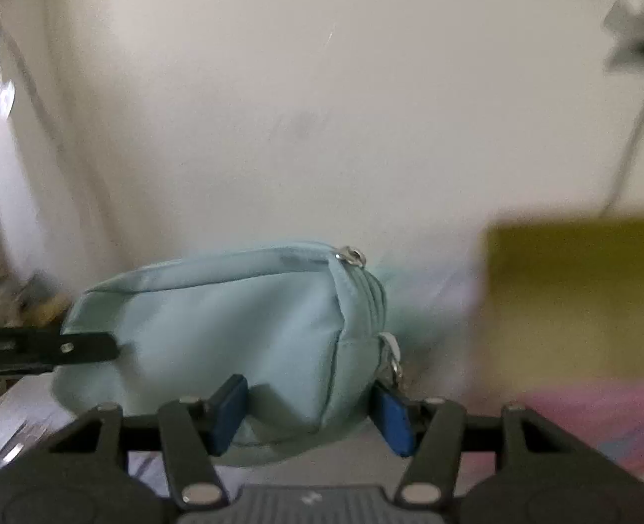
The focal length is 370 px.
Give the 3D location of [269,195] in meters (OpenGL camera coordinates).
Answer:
(-0.089, 0.116, -0.624)

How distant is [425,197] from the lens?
493mm

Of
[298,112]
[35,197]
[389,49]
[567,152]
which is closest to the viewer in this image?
[567,152]

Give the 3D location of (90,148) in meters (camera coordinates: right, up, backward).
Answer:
(-0.584, 0.304, -0.768)

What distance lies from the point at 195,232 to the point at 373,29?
21.24 inches

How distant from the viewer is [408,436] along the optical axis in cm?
8.6

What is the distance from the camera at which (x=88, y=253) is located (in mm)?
791

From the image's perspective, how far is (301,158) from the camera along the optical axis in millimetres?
565

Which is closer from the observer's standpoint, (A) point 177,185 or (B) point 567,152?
(B) point 567,152

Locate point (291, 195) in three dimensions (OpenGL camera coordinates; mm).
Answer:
(-50, 111, -602)

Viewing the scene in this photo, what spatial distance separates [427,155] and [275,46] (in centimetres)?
29.1

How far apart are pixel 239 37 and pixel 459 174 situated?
0.416 metres

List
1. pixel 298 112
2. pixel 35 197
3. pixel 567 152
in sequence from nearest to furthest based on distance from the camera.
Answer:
pixel 567 152, pixel 298 112, pixel 35 197

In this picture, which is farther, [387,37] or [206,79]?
[206,79]

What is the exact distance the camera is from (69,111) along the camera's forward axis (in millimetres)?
706

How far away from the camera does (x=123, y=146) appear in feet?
2.525

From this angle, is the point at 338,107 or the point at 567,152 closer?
the point at 567,152

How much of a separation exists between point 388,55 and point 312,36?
0.400ft

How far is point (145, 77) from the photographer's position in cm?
64.8

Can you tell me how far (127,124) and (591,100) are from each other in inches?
35.12

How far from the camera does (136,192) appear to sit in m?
0.807

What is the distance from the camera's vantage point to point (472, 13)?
35.7 centimetres

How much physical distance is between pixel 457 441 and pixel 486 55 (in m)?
0.465
